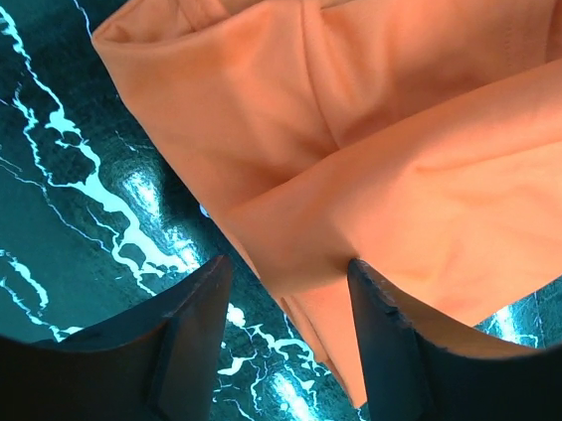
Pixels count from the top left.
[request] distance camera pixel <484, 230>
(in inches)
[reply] Approximately 7.2 in.
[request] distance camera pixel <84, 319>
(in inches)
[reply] Approximately 7.7 in.
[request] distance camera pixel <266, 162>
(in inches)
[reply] Approximately 6.7 in.
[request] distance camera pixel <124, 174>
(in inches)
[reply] Approximately 6.9 in.
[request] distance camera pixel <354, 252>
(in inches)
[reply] Approximately 5.8 in.
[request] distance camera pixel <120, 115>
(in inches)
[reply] Approximately 6.6 in.
